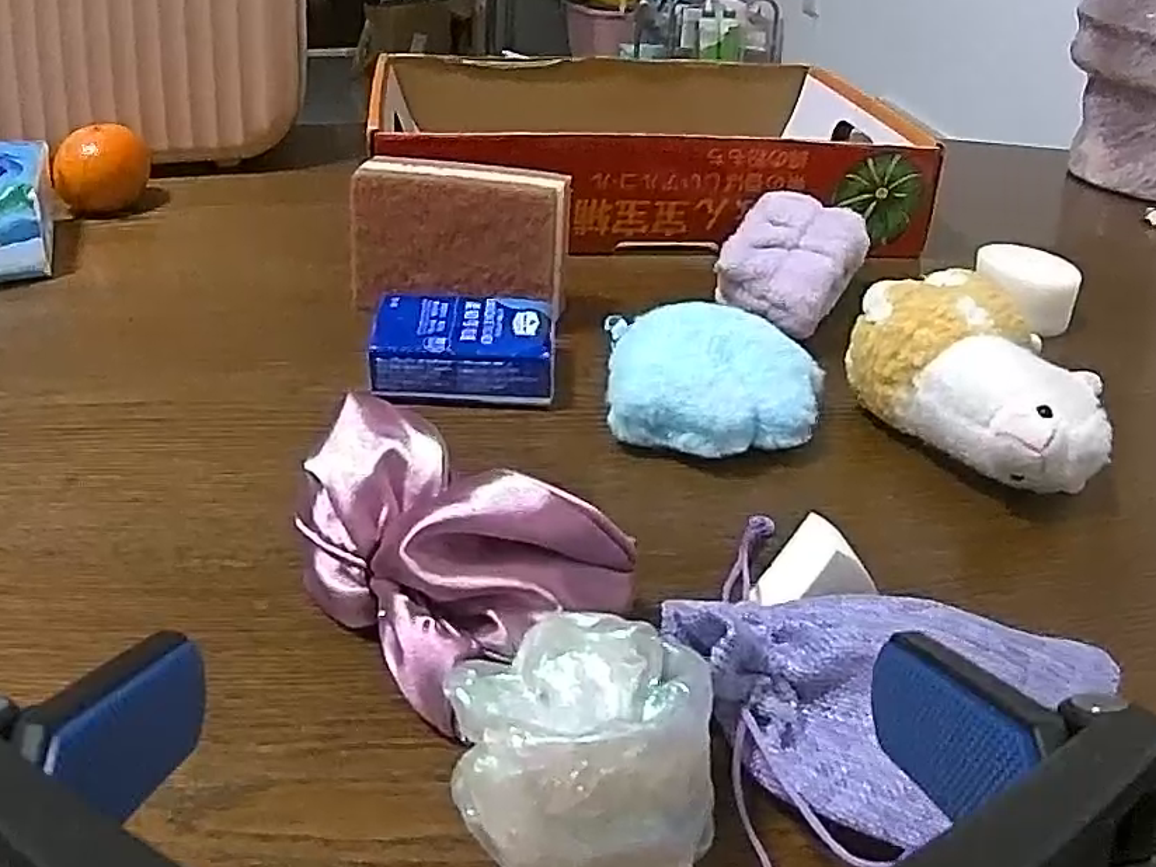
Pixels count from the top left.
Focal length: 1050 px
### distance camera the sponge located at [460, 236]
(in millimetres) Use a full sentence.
The sponge located at [460, 236] is at a depth of 474 millimetres.

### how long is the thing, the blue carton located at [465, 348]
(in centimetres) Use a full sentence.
The true length of the blue carton located at [465, 348], not its pixel size, is 7.5 centimetres.

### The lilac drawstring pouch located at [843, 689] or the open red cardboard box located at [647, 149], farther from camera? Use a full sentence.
Looking at the lilac drawstring pouch located at [843, 689] and the open red cardboard box located at [647, 149], the one further back is the open red cardboard box.

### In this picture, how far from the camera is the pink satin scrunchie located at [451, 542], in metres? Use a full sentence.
In camera coordinates, the pink satin scrunchie located at [451, 542] has a depth of 0.271 metres.

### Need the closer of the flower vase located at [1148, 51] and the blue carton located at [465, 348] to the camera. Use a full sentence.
Between the flower vase located at [1148, 51] and the blue carton located at [465, 348], the one more in the foreground is the blue carton.

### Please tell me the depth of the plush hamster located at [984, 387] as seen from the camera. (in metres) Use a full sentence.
The plush hamster located at [984, 387] sits 0.371 metres from the camera.

